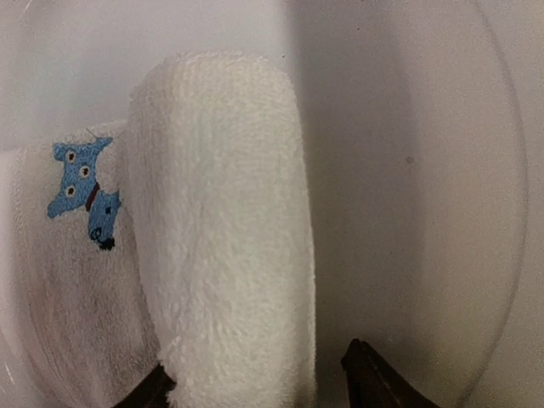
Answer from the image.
range the spot at [316, 144] to the spot at [48, 100] (millimetres) = 142
the spot at [316, 144] camera depth (millimetres) = 101
farther one between the spot at [442, 199] and the spot at [48, 100] = spot at [48, 100]
the spot at [59, 200] or the spot at [263, 389] in front = spot at [263, 389]
the spot at [82, 160] camera range (millimetres) = 106
estimated depth of the spot at [263, 367] (millimetres) = 66
